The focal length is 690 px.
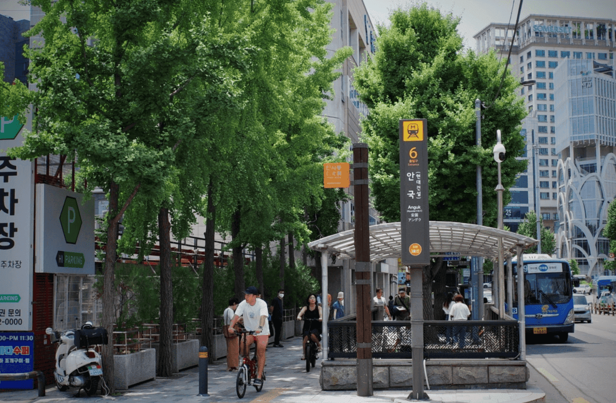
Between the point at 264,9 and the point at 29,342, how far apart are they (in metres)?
9.26

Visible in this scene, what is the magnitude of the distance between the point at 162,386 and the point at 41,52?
7.19 meters

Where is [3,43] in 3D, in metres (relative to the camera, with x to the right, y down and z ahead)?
(-6.97, -3.60, 15.82)

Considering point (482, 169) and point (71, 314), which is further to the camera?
point (482, 169)

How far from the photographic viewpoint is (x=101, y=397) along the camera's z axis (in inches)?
507

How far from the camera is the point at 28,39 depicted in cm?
1655

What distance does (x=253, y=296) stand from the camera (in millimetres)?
13141

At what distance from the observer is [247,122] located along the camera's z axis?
16.6 metres

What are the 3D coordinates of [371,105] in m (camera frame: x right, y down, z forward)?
(2.77, -4.15, 29.97)

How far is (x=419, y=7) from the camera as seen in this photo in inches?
1163

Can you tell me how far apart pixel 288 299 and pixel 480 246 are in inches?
613

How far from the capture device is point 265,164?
63.7 feet

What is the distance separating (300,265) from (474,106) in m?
11.7

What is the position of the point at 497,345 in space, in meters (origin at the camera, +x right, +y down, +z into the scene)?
(3.67, 2.78, 13.40)

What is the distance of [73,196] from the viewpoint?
597 inches

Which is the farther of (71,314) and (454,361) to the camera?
(71,314)

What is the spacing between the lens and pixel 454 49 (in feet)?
94.4

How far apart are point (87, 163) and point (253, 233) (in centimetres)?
923

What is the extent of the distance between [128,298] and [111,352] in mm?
3698

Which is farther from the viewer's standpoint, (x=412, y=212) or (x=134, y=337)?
(x=134, y=337)

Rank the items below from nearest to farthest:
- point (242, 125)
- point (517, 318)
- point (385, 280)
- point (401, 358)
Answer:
point (401, 358), point (242, 125), point (517, 318), point (385, 280)

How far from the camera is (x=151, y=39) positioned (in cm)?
1389

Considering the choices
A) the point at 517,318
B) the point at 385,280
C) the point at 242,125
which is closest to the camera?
the point at 242,125
